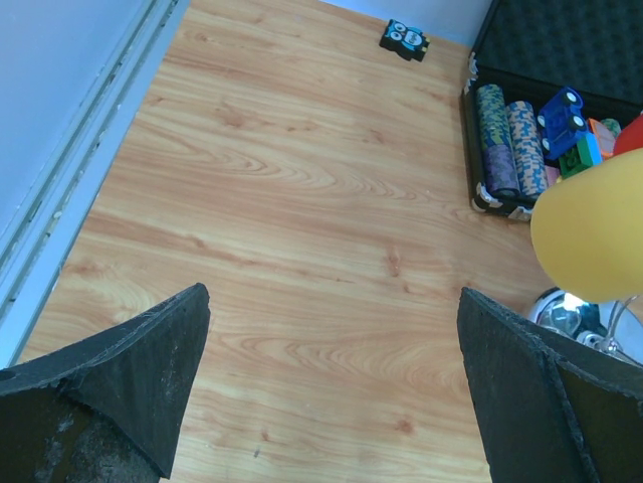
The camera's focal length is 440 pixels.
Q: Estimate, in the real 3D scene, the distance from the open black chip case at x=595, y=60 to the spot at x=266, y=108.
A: The real-world distance between the open black chip case at x=595, y=60 and the spot at x=266, y=108 is approximately 0.47 metres.
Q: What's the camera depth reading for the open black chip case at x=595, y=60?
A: The z-distance from the camera to the open black chip case at x=595, y=60 is 0.61 metres.
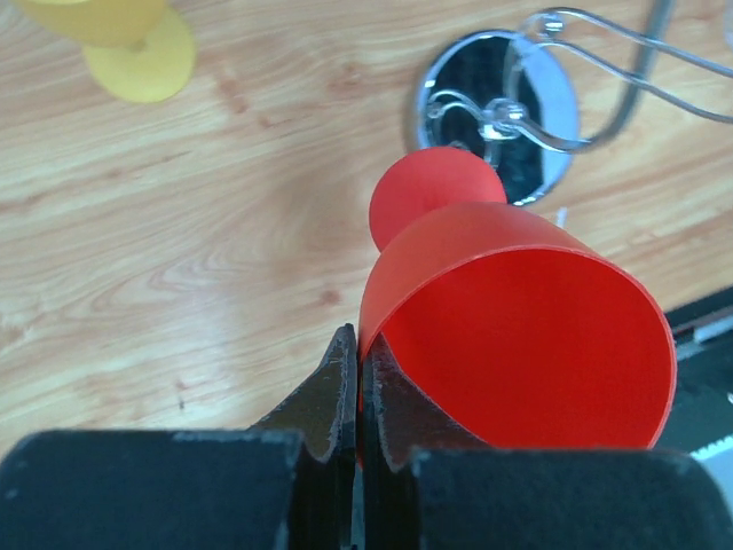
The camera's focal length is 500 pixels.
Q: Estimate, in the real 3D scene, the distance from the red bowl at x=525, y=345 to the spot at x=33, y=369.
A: The real-world distance between the red bowl at x=525, y=345 and the spot at x=33, y=369 is approximately 0.34 metres.
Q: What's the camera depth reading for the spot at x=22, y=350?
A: The z-distance from the camera to the spot at x=22, y=350 is 0.35 metres.
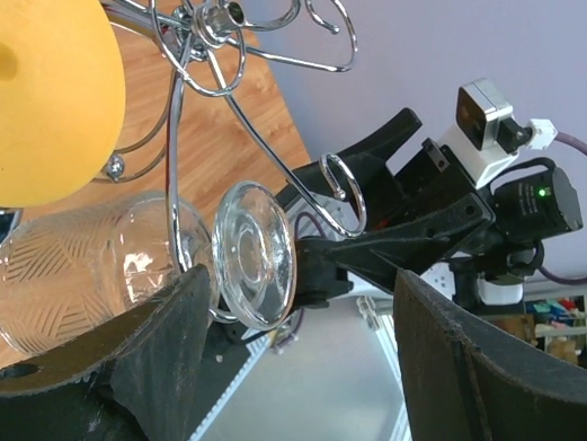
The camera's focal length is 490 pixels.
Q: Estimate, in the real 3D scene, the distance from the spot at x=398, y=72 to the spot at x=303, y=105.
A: The real-world distance between the spot at x=398, y=72 and the spot at x=303, y=105 is approximately 0.18 metres.
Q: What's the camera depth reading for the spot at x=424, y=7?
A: The z-distance from the camera to the spot at x=424, y=7 is 0.73 metres.
